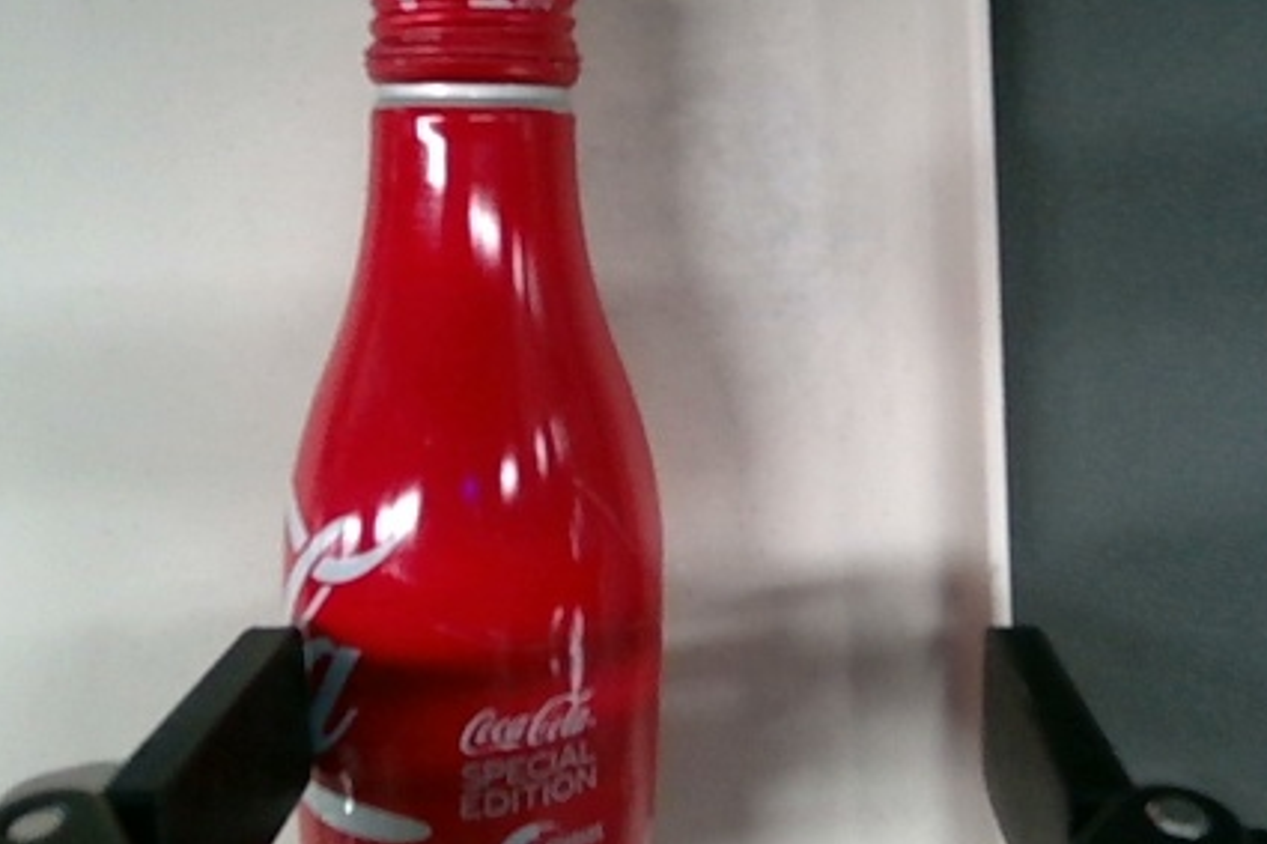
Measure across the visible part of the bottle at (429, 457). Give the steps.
True size: about 4.5 cm
Edge pixels: (299, 457), (648, 457)
Size in pixels = 648 - 299 = 349 px
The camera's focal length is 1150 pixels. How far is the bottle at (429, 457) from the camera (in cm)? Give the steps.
Depth = focal length * true size / size in pixels = 1150 * 4.5 / 349 = 14.8 cm
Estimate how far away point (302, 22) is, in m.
0.19
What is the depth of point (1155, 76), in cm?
18.3
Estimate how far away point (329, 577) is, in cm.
14.0
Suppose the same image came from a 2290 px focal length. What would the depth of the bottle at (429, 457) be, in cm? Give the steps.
Depth = focal length * true size / size in pixels = 2290 * 4.5 / 349 = 29.5 cm
